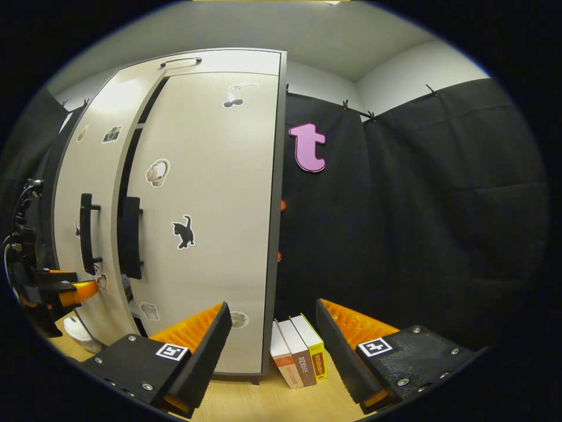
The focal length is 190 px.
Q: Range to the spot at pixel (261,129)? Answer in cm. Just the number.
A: 30.6
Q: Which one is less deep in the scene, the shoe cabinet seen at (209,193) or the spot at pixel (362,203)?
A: shoe cabinet seen at (209,193)
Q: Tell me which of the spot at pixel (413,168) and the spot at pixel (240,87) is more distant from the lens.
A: spot at pixel (413,168)
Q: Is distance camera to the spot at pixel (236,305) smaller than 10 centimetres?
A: no
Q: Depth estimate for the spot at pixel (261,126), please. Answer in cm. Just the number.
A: 30.7
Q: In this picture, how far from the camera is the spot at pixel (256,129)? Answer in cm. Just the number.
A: 30.3
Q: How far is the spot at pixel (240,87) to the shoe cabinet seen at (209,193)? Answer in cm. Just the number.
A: 26.3
